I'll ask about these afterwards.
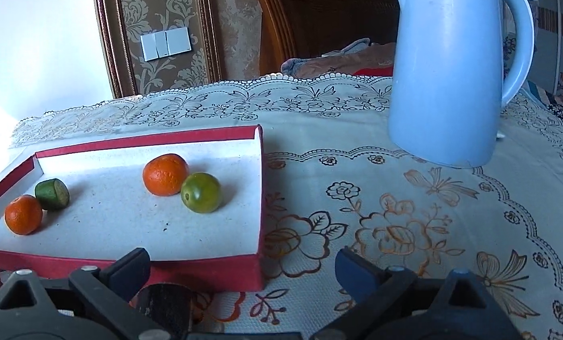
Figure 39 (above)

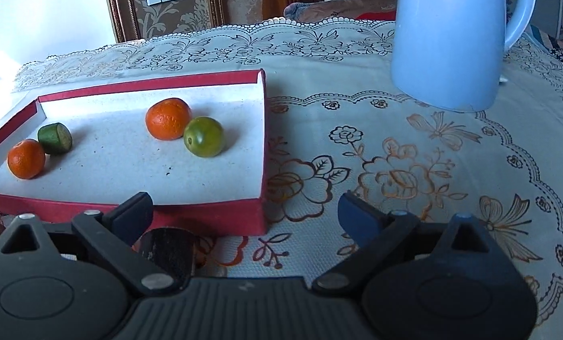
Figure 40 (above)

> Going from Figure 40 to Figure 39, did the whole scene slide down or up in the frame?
down
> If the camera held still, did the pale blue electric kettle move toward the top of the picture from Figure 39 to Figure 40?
yes
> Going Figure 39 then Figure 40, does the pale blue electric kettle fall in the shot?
no
